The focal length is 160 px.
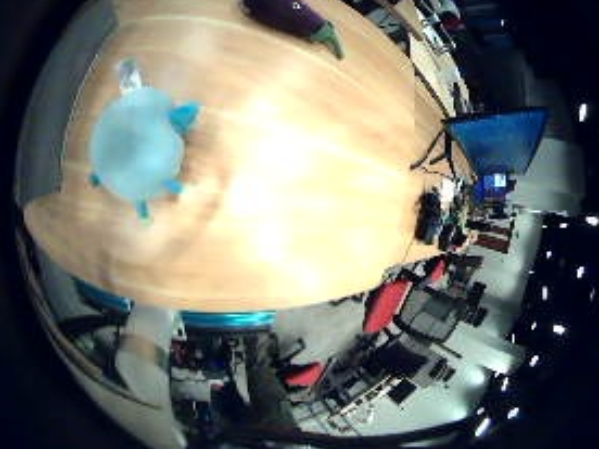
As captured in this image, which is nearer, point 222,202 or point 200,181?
point 200,181

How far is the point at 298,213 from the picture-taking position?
0.27m

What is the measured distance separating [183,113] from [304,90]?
7.53 inches

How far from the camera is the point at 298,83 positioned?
7.79 inches

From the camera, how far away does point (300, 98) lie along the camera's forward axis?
209mm

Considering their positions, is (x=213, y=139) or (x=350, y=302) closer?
(x=213, y=139)

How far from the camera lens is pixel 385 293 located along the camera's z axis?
101.3cm

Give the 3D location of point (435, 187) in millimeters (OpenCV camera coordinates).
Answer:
(507, -112, 478)

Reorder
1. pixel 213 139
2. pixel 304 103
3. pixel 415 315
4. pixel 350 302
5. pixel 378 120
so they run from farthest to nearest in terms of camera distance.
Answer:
pixel 415 315
pixel 350 302
pixel 378 120
pixel 304 103
pixel 213 139

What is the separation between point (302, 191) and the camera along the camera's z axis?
264 mm

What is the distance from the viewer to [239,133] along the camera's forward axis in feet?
0.64

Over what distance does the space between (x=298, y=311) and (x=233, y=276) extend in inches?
49.51

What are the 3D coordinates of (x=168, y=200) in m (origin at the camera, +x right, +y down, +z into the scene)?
(-0.180, -0.023, 0.185)

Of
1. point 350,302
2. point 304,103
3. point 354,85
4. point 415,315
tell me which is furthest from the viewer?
point 415,315

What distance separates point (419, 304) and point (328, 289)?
3.71 m

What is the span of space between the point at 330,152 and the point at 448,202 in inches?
33.97

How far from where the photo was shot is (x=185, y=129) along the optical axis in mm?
135

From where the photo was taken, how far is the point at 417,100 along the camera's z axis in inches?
14.90

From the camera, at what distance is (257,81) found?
0.17 meters

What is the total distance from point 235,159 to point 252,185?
4.5cm

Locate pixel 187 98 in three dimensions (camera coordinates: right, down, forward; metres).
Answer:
(-0.157, -0.158, 0.148)

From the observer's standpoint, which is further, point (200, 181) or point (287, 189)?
point (287, 189)

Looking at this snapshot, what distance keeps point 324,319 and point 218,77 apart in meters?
1.82
